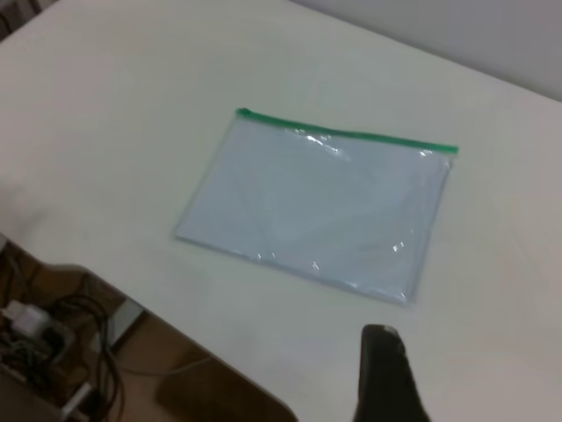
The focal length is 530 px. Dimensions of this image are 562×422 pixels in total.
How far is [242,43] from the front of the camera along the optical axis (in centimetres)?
86.7

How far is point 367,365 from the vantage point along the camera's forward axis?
0.346 ft

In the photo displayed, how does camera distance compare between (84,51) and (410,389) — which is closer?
(410,389)

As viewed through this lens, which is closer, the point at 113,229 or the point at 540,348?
the point at 540,348

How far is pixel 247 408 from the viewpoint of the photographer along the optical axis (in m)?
1.355

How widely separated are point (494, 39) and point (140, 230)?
0.557m

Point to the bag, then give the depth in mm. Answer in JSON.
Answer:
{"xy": [317, 206], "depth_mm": 691}

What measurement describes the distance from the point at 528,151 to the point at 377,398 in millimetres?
699

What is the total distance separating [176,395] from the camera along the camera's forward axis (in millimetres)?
1392

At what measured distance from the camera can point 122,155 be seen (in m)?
0.765

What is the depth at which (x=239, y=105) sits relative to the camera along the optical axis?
31.36 inches

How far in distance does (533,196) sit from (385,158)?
0.613 feet

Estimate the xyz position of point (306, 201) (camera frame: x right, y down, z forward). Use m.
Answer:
(0.040, -0.018, 0.695)

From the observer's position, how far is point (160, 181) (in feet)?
2.412

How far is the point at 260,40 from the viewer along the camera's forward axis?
86.7 centimetres

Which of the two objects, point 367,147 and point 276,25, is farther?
point 276,25

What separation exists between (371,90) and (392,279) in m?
0.303

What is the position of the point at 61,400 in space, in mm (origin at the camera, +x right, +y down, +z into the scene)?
(-561, 482, 1405)
